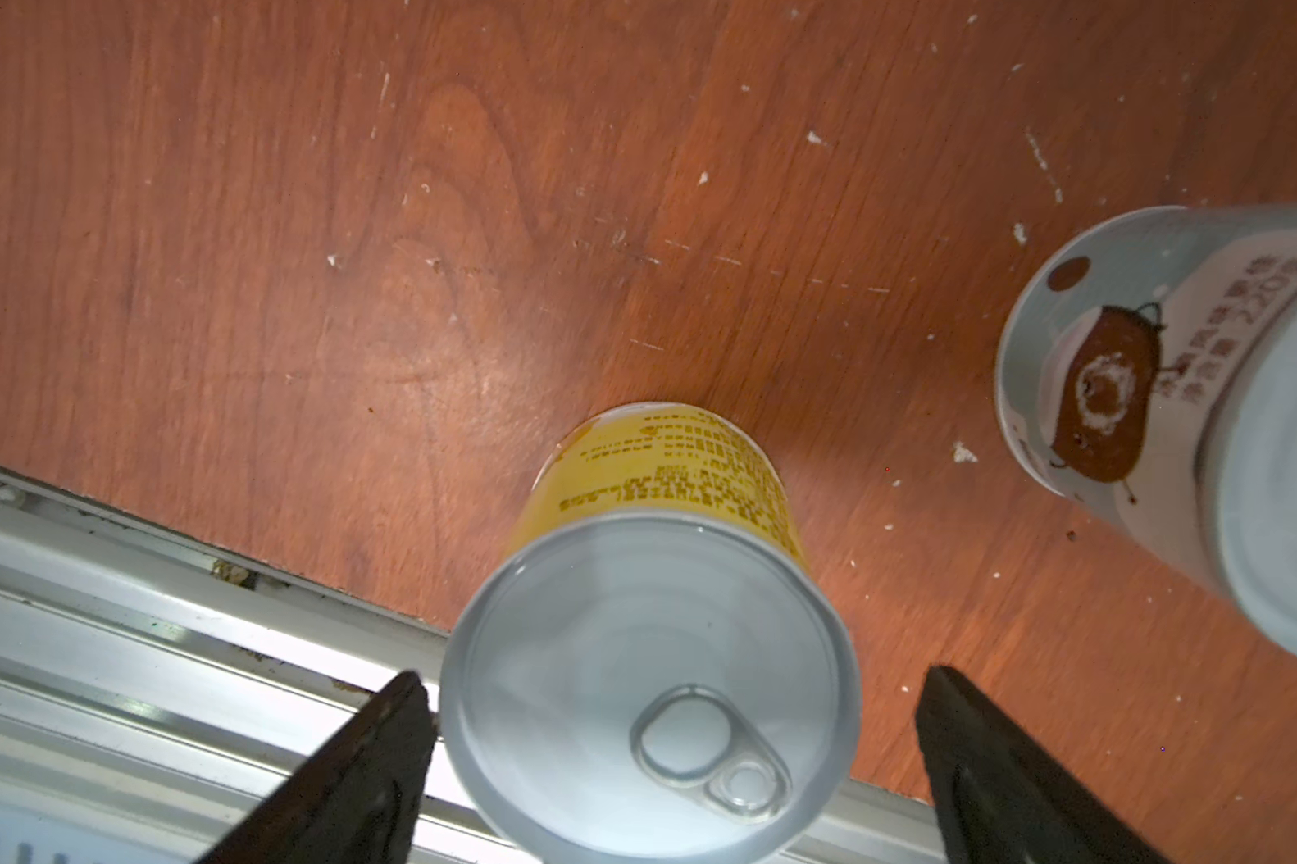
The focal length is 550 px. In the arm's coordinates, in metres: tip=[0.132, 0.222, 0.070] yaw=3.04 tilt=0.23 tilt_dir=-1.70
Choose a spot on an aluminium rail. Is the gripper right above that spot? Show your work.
Aluminium rail: pixel (89, 587)
Where the gripper would land: (667, 680)
Error right in the image ≈ -0.170 m
Error up in the image ≈ -0.020 m, after correcting for the viewing angle (in raw pixels, the point is above the landing spot)
Image right, in the arm's axes = (cos(yaw), sin(yaw)) = (cos(3.04), sin(3.04)) = (-0.995, 0.101)
Image up, in the arm's axes = (-sin(yaw), cos(yaw)) = (-0.101, -0.995)
Move = error right × image right + error up × image up = -0.170 × (-0.995, 0.101) + (-0.020) × (-0.101, -0.995) = (0.171, 0.003) m
Goal = tip + move = (0.132, 0.222) + (0.171, 0.003) = (0.303, 0.225) m
Length of the move = √(0.171² + 0.003²) = 0.171 m
Lined up (within 0.02 m)? 0.171 ≥ 0.02, so no
